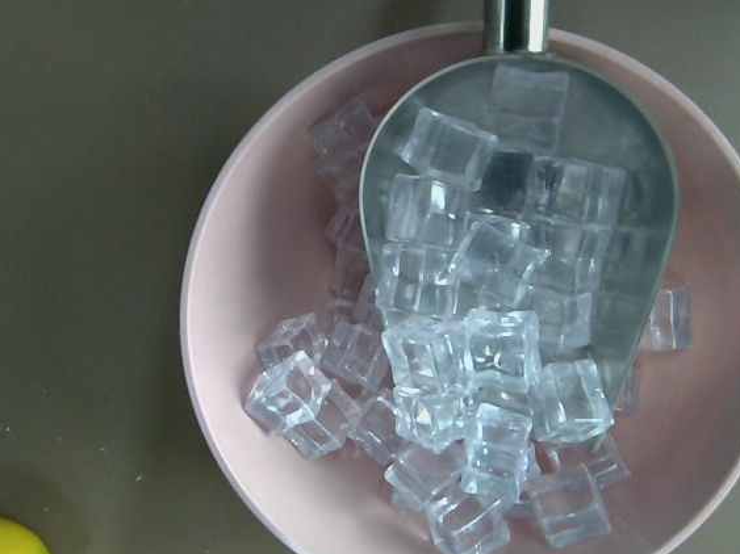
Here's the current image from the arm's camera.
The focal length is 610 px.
1. please estimate depth for the spot at pixel (429, 282)
I need it in meters. Roughly is fine. Just the number.
0.22
2. What's the depth of the spot at pixel (337, 200) in this frame? I need it in meters. Roughly is fine. Just the number.
0.27
3. depth of the spot at pixel (627, 19)
I need it in meters. Roughly is fine. Just the number.
0.29
4. How far from the camera would you say the spot at pixel (289, 198) is? I need it in meters. Roughly is fine. Just the number.
0.25
5. Please estimate how far the spot at pixel (289, 198) lies from the spot at pixel (627, 19). I need it in meters. Roughly is fine. Just the number.
0.18
6. How far off is the spot at pixel (191, 540) from whoever took this picture? I need it in meters. Roughly is fine. Just the number.
0.33
7. What's the spatial distance between the spot at pixel (191, 540) and the spot at pixel (337, 200)? I need it in meters. Roughly is fine. Just the number.
0.20
